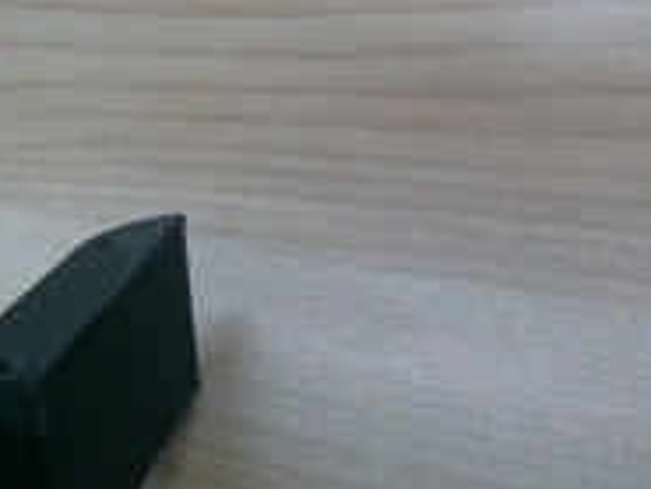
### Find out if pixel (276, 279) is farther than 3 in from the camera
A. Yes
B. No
A

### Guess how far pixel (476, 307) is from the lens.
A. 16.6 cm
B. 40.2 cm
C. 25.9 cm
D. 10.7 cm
D

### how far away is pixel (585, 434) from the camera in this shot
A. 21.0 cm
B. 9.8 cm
B

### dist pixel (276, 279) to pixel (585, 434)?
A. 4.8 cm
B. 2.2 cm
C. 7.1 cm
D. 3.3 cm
A

